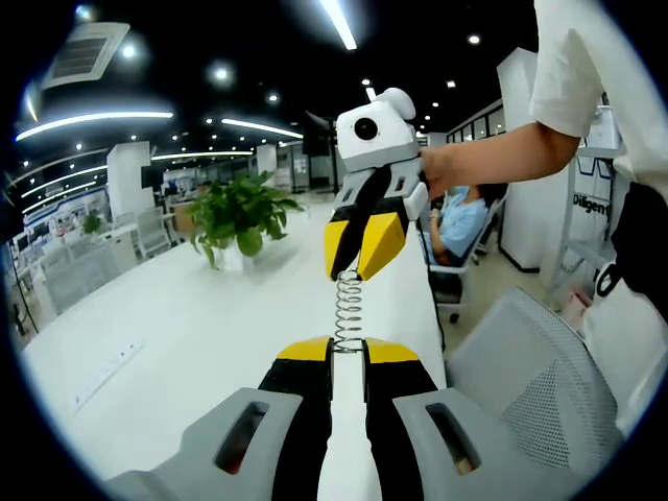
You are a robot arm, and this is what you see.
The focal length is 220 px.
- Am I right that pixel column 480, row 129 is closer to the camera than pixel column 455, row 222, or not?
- no
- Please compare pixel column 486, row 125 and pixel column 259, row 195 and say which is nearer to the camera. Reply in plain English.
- Of the two, pixel column 486, row 125 and pixel column 259, row 195, the one nearest the camera is pixel column 259, row 195.
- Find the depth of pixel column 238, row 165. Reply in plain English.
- Looking through the camera, pixel column 238, row 165 is about 5.631 m away.
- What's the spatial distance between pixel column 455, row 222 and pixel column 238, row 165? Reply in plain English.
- Pixel column 455, row 222 and pixel column 238, row 165 are 6.285 m apart.
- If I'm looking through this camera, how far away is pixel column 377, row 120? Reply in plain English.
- Pixel column 377, row 120 appears at a camera distance of 0.181 m.
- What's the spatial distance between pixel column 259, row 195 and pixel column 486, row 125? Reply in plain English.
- The segment joining pixel column 259, row 195 and pixel column 486, row 125 has a length of 4.820 m.
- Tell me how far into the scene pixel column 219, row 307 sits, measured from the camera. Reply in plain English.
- Pixel column 219, row 307 lies at roughly 0.460 m from the camera.
